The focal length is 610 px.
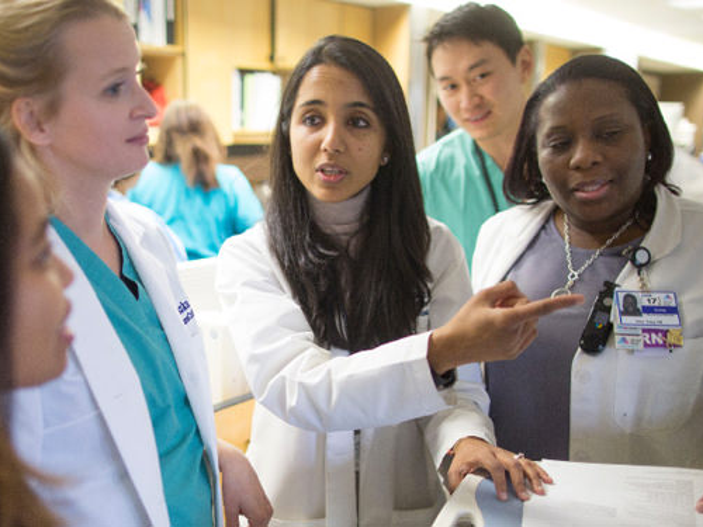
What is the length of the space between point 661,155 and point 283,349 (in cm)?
85

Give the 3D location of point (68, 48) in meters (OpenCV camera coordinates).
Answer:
(-0.44, -0.33, 0.91)

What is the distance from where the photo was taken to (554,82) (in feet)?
4.12

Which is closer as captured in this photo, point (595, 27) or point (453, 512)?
point (453, 512)

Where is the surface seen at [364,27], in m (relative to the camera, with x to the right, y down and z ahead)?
(0.09, -1.71, 4.41)

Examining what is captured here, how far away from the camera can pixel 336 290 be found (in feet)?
4.18

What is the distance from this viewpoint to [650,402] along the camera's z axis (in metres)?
1.15

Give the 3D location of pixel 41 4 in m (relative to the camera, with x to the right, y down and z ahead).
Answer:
(-0.48, -0.40, 0.91)

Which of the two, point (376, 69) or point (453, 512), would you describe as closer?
point (453, 512)

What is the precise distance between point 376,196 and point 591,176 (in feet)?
1.42

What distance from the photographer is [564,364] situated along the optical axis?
1.20 meters

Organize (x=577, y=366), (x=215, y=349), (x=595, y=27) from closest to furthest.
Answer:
(x=577, y=366) → (x=215, y=349) → (x=595, y=27)

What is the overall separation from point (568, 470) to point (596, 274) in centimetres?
38

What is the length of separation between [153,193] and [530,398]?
7.91ft

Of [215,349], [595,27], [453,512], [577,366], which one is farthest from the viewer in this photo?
[595,27]

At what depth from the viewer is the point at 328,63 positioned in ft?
3.97

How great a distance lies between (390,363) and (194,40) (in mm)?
2860

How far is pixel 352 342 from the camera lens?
1246 millimetres

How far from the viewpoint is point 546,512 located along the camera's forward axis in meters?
0.96

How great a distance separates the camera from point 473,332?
992 millimetres

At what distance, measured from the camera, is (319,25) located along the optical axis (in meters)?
4.09

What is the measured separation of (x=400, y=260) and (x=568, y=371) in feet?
1.28

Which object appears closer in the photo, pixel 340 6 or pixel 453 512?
pixel 453 512
